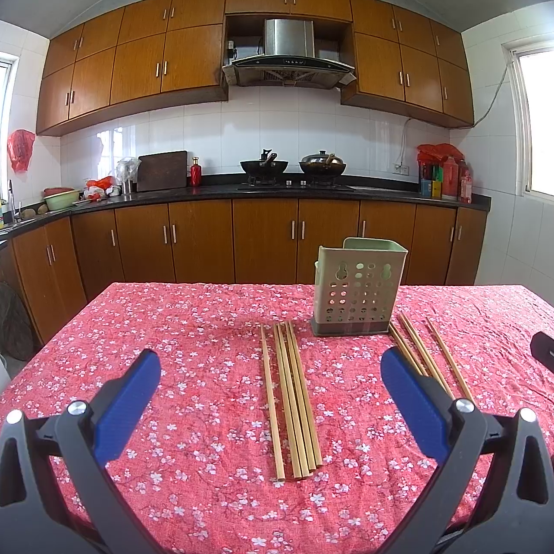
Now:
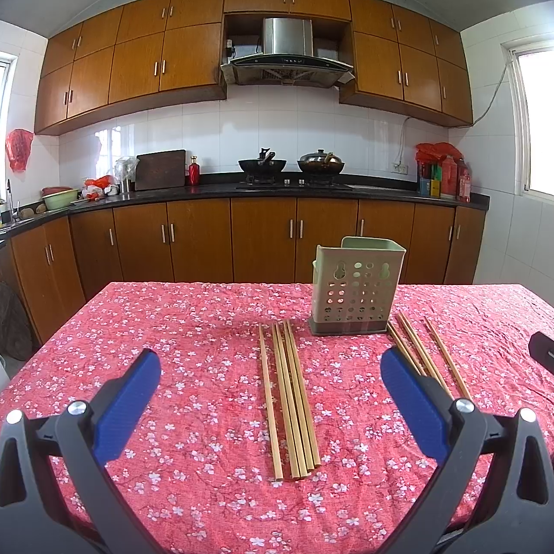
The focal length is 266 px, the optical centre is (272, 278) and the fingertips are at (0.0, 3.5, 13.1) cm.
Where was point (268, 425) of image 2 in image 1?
[270, 426]
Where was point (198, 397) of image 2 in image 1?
[199, 397]
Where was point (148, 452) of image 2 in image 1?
[150, 451]
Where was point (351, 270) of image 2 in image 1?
[352, 271]
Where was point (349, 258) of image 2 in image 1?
[351, 259]
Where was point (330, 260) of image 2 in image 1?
[331, 261]
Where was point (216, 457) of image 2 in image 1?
[217, 457]
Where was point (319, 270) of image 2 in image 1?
[321, 270]
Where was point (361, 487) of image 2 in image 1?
[363, 487]
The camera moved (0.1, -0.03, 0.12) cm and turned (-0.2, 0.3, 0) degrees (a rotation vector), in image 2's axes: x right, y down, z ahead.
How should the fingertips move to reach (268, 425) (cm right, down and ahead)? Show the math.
Same point in image 1: (270, 426)
Lens distortion: too large to triangulate
Depth ≈ 24.8 cm
Right of the camera ≈ -0.4 cm
Down from the camera ≈ 15.5 cm
Offset = (right, down, depth) - fingertips = (-0.4, 15.5, 24.8) - (0.0, 3.5, 13.1) = (-0.4, 12.0, 11.7) cm
Between the fingers? no
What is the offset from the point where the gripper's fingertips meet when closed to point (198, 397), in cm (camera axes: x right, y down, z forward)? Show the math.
Same point in image 1: (199, 397)
Lens distortion: too large to triangulate
Depth ≈ 28.3 cm
Right of the camera ≈ -8.8 cm
Down from the camera ≈ 14.2 cm
Offset = (right, down, depth) - fingertips = (-8.8, 14.2, 28.3) - (0.0, 3.5, 13.1) = (-8.8, 10.7, 15.2) cm
Between the fingers? no
